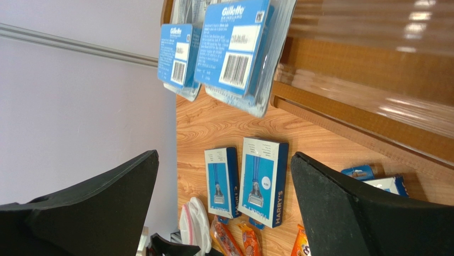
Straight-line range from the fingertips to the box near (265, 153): 38.9 cm.
